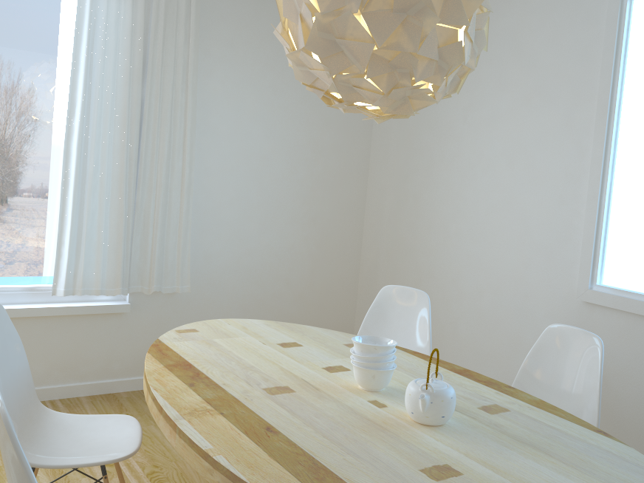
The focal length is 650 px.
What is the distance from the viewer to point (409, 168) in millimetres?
4416

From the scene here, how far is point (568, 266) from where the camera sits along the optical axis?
11.0ft

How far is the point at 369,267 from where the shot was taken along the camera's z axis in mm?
4777

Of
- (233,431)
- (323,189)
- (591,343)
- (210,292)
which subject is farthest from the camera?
(323,189)

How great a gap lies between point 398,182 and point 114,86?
196cm

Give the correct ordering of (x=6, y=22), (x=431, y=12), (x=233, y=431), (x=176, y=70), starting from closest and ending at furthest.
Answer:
(x=431, y=12) → (x=233, y=431) → (x=6, y=22) → (x=176, y=70)

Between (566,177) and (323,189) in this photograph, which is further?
(323,189)

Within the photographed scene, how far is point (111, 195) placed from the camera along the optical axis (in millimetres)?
3724

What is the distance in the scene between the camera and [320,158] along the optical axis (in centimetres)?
456

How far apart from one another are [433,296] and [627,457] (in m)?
2.45

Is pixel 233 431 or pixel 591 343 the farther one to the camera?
pixel 591 343

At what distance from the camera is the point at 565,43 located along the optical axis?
3379 millimetres

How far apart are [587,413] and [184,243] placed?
249 cm

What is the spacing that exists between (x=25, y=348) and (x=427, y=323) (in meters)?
2.23

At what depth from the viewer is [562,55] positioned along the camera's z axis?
339cm

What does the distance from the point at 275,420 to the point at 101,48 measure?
2.60 meters

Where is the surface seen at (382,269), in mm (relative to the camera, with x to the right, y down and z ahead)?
(433, 200, 4644)

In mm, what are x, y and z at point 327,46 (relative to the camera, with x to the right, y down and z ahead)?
(15, -518, 1709)

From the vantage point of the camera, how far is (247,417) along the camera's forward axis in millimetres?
1831

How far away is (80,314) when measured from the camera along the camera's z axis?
12.4 ft

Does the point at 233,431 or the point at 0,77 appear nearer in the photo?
the point at 233,431

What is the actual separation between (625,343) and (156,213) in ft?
8.61

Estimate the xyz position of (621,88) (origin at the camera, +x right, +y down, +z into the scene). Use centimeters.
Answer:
(146, -75, 312)
